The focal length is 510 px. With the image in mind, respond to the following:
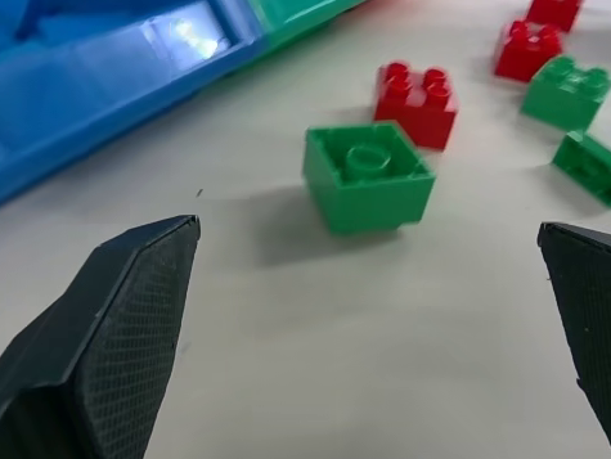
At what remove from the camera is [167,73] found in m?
0.170

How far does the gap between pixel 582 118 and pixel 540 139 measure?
2.5cm

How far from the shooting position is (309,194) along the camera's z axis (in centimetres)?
18.5

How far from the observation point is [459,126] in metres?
0.234

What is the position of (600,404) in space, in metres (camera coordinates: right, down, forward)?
(0.047, 0.028, 0.079)

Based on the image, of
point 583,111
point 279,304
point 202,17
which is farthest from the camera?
point 583,111

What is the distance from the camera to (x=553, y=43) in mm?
267

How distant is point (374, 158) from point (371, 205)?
0.018 meters

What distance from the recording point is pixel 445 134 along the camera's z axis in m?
0.210

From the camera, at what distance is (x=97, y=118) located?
15.0cm

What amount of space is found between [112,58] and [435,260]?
4.76 inches

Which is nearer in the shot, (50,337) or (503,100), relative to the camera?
(50,337)

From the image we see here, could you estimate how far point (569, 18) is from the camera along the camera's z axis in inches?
13.22

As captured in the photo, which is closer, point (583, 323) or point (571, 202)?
point (583, 323)

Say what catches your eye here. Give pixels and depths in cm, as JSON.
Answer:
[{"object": "green block", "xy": [368, 174], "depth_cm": 15.9}]

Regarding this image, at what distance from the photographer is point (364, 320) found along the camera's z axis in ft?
0.474

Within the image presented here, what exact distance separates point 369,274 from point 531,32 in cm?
23.0

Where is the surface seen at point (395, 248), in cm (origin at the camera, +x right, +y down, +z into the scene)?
(3.0, 0.6, 16.8)
